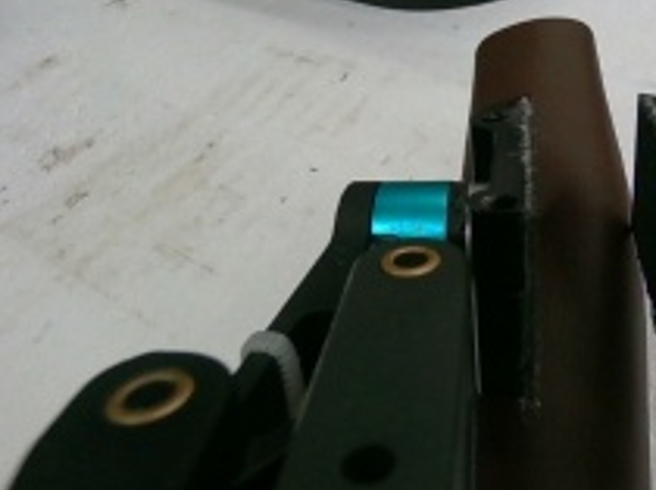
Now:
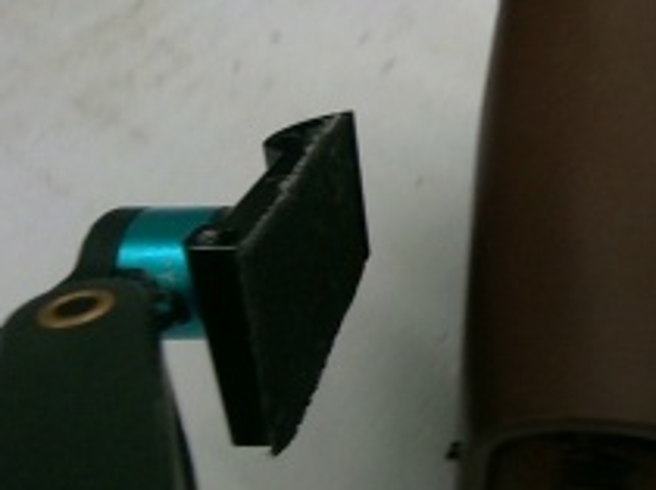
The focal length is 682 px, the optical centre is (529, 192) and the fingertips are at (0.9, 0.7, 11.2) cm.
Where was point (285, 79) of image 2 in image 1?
[324, 205]
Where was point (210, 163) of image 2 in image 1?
[268, 287]
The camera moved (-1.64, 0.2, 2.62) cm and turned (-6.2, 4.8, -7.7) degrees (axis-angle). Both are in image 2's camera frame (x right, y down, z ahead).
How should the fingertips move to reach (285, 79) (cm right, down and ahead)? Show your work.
In image 1: (324, 205)
Lens distortion: small
Without the rotation = (324, 205) rotated by (6.2, -4.8, 7.7) degrees = (264, 98)
Disparity in x = 264 - 285 = -21 px
Pixels from centre = 264 - 529 = -265 px
Depth = (focal length * move right - pixels from centre * move ahead) / disparity = (682 * (-1.64) - (-265) * 2.62) / (-21) = (-1118.48 - (-694.3)) / (-21) = -424.18 / (-21) = 20.2 cm
Right of the camera = (x - centre x) * depth / focal length = (285 - 529) * 20.2 / 682 = -7.2 cm
Down from the camera = (y - centre y) * depth / focal length = (79 - 192) * 20.2 / 682 = -3.3 cm
From the fingertips = (right, down, depth) - fingertips = (-7.2, -3.3, 20.2) - (0.9, 0.7, 11.2) = (-8.1, -4.0, 9.0) cm
Between the fingers? no
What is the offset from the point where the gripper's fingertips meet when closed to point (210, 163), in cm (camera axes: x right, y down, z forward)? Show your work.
In image 1: (268, 287)
Lens distortion: small
Without the rotation = (268, 287) rotated by (6.2, -4.8, 7.7) degrees = (196, 174)
Disparity in x = 196 - 210 = -14 px
Pixels from centre = 196 - 529 = -333 px
Depth = (focal length * move right - pixels from centre * move ahead) / disparity = (682 * (-1.64) - (-333) * 2.62) / (-14) = (-1118.48 - (-872.46)) / (-14) = -246.02 / (-14) = 17.6 cm
Right of the camera = (x - centre x) * depth / focal length = (210 - 529) * 17.6 / 682 = -8.2 cm
Down from the camera = (y - centre y) * depth / focal length = (163 - 192) * 17.6 / 682 = -0.7 cm
From the fingertips = (right, down, depth) - fingertips = (-8.2, -0.7, 17.6) - (0.9, 0.7, 11.2) = (-9.1, -1.4, 6.4) cm
Between the fingers? no
